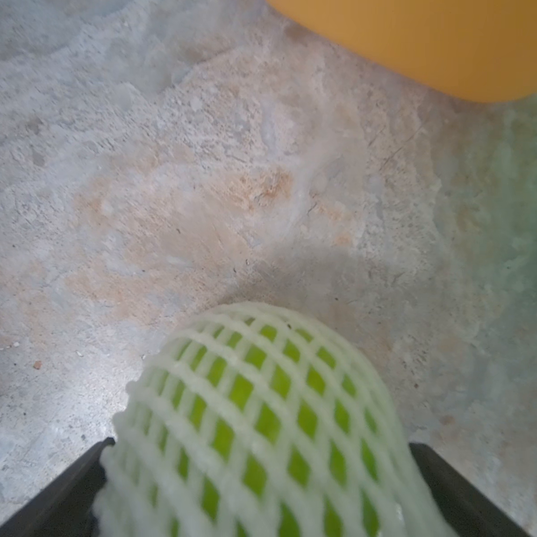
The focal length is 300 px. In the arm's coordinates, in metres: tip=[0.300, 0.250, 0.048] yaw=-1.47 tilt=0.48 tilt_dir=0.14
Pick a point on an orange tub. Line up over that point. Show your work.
Orange tub: pixel (494, 50)
Where the gripper would land: (262, 410)
Gap right in the image ≈ 0.069 m
Gap up in the image ≈ 0.115 m
Image right, in the arm's axes = (cos(yaw), sin(yaw)) = (cos(-1.47), sin(-1.47)) = (0.101, -0.995)
Image up, in the arm's axes = (-sin(yaw), cos(yaw)) = (0.995, 0.101)
Move = gap right × image right + gap up × image up = 0.069 × (0.101, -0.995) + 0.115 × (0.995, 0.101) = (0.121, -0.057) m
New position = tip + move = (0.300, 0.250) + (0.121, -0.057) = (0.421, 0.193) m
Distance to move = √(0.121² + (-0.057)²) = 0.134 m
Already lined up (within 0.02 m)? 0.134 ≥ 0.02, so no
